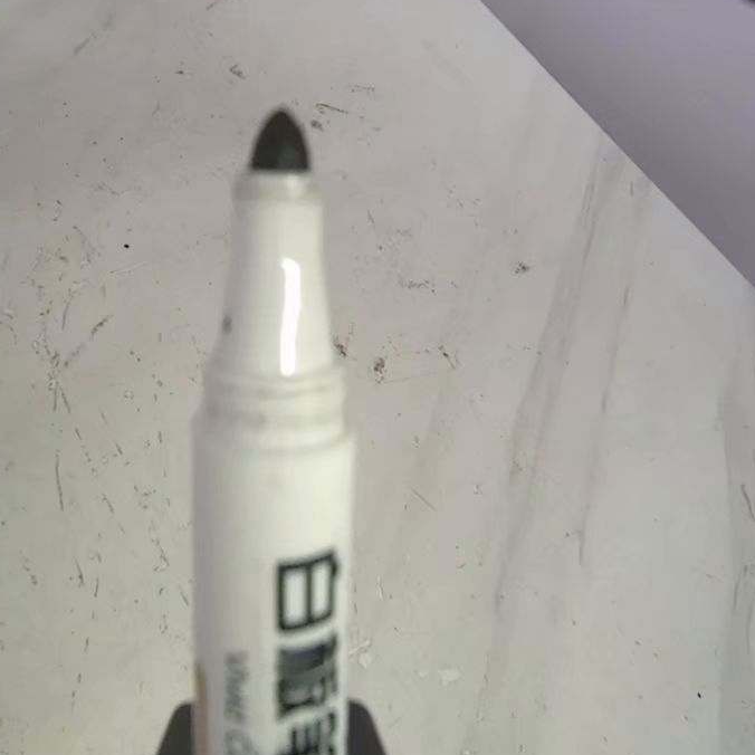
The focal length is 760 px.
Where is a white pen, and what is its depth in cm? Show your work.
Position in the image: (246, 698)
Edge pixels: (194, 556), (349, 556)
Size in pixels = 349 - 194 = 155 px
Real size: about 1.2 cm
Distance = focal length * real size / size in pixels = 760 * 1.2 / 155 = 5.9 cm
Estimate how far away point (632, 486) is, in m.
0.386
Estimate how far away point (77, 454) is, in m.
0.285
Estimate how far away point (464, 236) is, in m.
0.443
